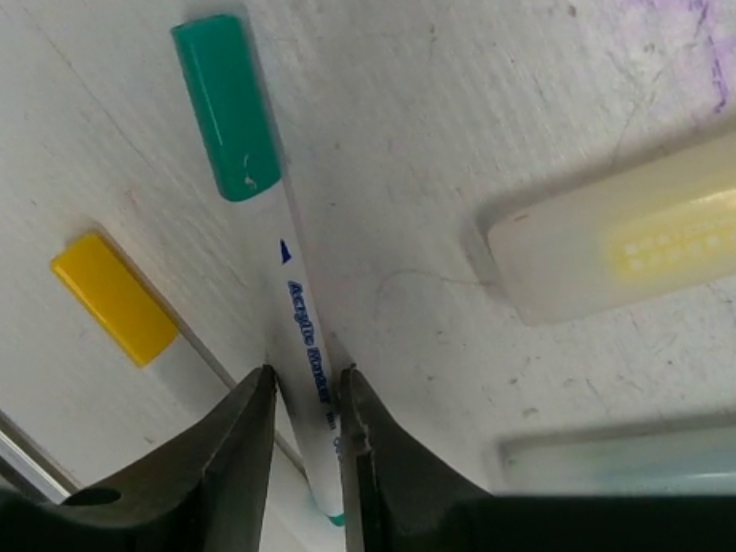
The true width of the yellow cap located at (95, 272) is 0.013 m.
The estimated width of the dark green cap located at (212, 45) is 0.012 m.
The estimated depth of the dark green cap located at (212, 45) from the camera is 0.104 m.
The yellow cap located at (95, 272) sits 0.138 m from the camera.
